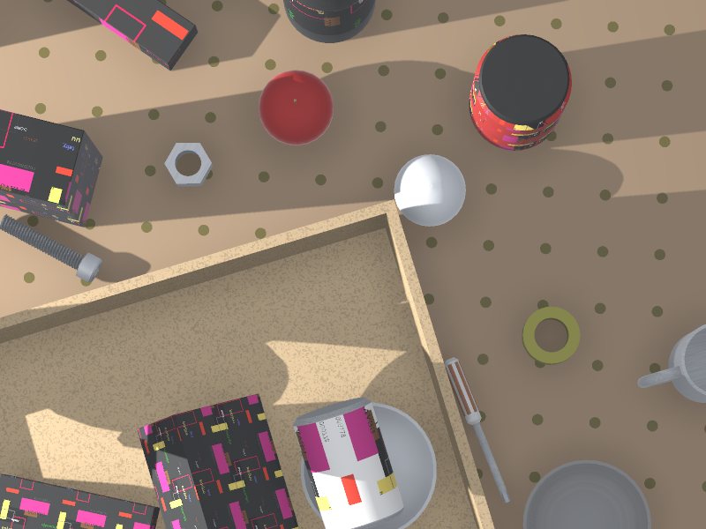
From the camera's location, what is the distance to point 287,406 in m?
2.472

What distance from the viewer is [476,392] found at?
2475 mm

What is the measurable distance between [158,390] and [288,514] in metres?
0.177

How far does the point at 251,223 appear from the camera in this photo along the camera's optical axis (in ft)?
8.175

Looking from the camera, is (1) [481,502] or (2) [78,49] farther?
(2) [78,49]

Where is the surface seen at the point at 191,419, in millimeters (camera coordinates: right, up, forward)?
(-145, -139, 2371)

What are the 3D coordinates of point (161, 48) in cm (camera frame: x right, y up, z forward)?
(-17.9, 20.2, 247.2)

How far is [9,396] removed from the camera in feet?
8.115

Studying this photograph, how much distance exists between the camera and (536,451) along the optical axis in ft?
8.102

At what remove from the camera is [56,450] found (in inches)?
97.17

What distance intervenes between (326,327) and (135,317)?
0.589 ft

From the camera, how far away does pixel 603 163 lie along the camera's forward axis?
249.6cm

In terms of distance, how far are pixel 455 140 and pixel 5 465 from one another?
0.520 meters

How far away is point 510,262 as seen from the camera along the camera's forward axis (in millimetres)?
2487

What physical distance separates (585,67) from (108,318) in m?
0.508

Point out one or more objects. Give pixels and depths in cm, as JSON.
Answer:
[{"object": "screwdriver", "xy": [473, 417], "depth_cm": 245.9}, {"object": "bolt", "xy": [53, 249], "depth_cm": 247.1}]
